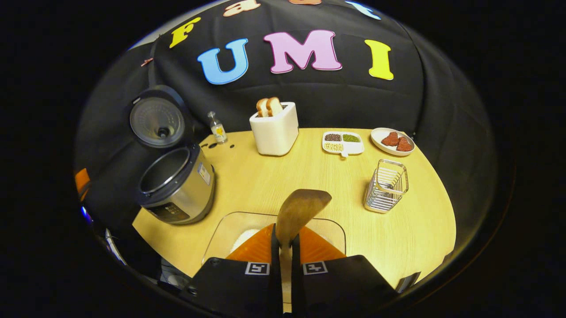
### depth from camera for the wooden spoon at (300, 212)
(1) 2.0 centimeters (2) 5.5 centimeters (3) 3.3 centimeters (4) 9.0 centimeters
4

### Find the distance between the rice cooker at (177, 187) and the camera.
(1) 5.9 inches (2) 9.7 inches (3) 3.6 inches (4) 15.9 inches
2

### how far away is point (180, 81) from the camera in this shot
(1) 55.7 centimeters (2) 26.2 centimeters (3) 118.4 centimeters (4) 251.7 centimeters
1

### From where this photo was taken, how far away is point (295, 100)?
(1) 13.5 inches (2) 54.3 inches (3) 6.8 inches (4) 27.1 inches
4

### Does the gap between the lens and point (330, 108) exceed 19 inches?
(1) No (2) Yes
2

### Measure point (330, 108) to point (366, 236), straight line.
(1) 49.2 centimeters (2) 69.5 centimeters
2

